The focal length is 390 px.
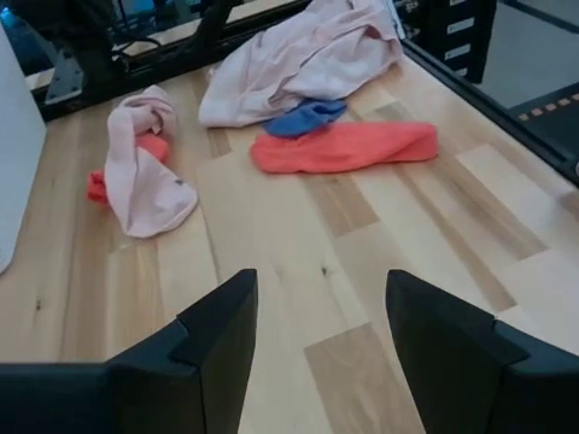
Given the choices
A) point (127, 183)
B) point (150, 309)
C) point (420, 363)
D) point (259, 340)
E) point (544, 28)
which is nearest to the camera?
point (420, 363)

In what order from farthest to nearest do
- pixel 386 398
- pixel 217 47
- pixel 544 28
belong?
pixel 544 28 > pixel 217 47 > pixel 386 398

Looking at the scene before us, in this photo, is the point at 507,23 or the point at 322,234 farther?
the point at 507,23

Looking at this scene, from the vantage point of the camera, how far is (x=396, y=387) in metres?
0.220

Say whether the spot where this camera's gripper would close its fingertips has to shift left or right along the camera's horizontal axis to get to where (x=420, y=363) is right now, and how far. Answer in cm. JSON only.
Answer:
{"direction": "right", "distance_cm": 1.9}

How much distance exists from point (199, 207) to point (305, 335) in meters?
0.162

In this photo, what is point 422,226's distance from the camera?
0.956 feet

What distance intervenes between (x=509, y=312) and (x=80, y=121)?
1.723 ft

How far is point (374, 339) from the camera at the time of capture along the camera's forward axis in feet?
0.792

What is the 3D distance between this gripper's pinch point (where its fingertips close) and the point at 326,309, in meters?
0.158

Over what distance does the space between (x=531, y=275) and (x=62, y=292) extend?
0.349 metres

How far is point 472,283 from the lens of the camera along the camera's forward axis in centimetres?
25.3

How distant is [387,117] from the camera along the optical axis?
386 mm

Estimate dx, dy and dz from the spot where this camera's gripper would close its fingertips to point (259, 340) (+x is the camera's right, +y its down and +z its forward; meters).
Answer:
(-0.030, 0.061, 0.147)

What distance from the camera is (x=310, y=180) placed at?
0.348 meters

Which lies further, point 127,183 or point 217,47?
point 217,47

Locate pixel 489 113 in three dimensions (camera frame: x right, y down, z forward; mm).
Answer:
(184, -95, 360)

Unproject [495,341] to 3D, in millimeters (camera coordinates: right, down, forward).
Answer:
(35, 21, 65)

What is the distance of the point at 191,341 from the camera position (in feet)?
0.212

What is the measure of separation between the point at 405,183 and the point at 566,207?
114 mm

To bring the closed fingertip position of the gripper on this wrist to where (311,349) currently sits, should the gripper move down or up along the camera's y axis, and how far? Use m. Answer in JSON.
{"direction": "down", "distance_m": 0.063}

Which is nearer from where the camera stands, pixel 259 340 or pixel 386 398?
pixel 386 398

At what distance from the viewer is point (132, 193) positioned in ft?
1.114

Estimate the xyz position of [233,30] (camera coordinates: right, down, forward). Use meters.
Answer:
(-0.081, -0.267, 0.561)

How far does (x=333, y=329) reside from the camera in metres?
0.251

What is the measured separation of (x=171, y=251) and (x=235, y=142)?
0.142 m

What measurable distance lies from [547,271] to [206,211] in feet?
0.858
